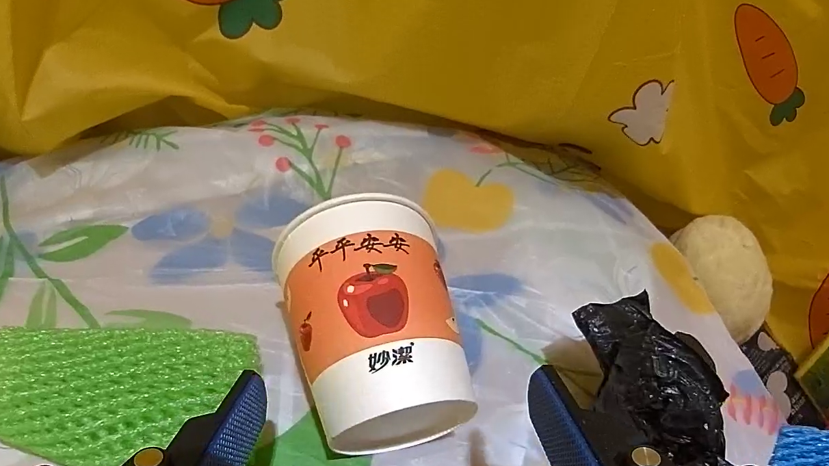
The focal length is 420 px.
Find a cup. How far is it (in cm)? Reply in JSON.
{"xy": [370, 316], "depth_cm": 13.1}
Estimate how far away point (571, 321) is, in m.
0.220
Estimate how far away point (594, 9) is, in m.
0.201
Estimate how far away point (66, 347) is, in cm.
11.9
